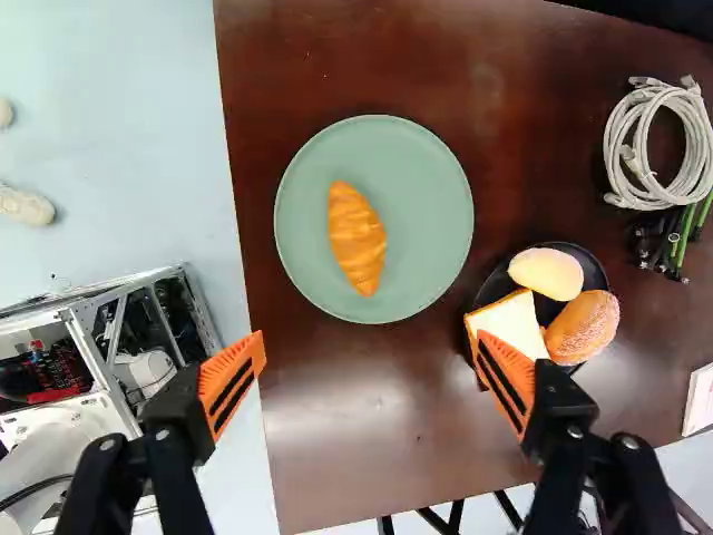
Q: What's the grasp width for the croissant at <357, 239> (inches)? Format: JSON
A: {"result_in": 2.6}
Q: Say the depth of the croissant at <357, 239>. Give it in inches. Format: JSON
A: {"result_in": 11.9}
Q: Would the pale bun at <546, 271> go between two walls 4.1 inches apart? Format: JSON
A: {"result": true}
Q: Looking at the picture, what's the actual width of the green plate at <429, 223> (inches)? Format: JSON
A: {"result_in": 10.0}
Q: Could you figure out which of the green plate at <429, 223> and the black dish at <593, 271> is farther away? Format: JSON
A: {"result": "black dish"}
Q: How far away from the viewer does the browner bun at <582, 326> sit (inches)? Format: JSON
A: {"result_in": 14.7}
Q: Okay, the dark table at <368, 424> versus the pale bun at <546, 271>: which one's closer to the camera? Format: JSON
A: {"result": "pale bun"}
Q: Quick question, how long is the pale bun at <546, 271> (inches)? Format: JSON
A: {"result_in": 4.0}
